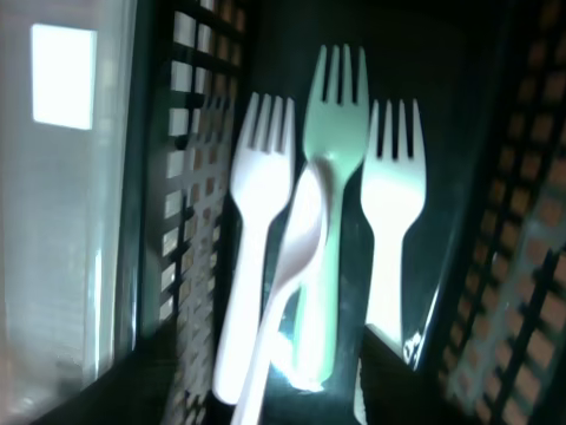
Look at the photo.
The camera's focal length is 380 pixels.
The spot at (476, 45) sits 15.1 centimeters from the camera.
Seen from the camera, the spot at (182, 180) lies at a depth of 11.7 centimeters.
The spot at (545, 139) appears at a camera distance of 12.5 centimeters.
